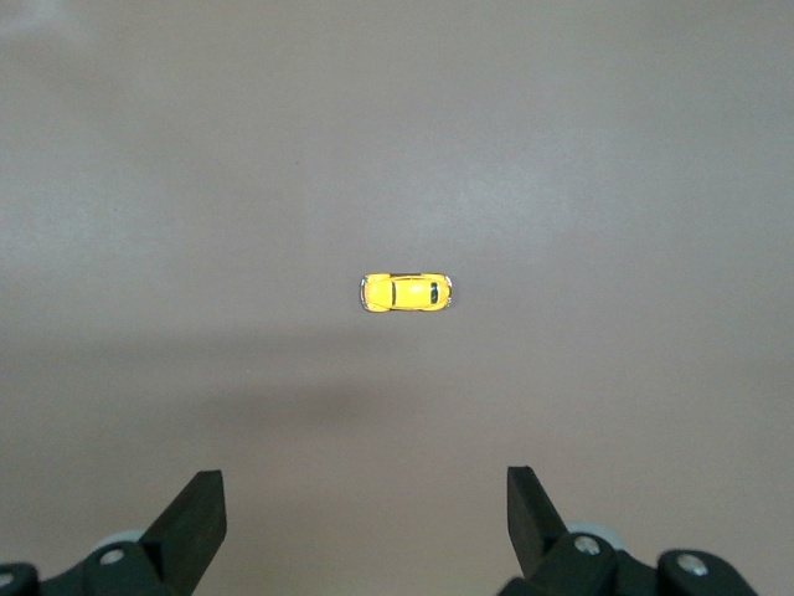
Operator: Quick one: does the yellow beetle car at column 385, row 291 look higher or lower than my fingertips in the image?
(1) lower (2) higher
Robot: 2
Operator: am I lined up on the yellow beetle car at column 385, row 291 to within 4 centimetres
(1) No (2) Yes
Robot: 2
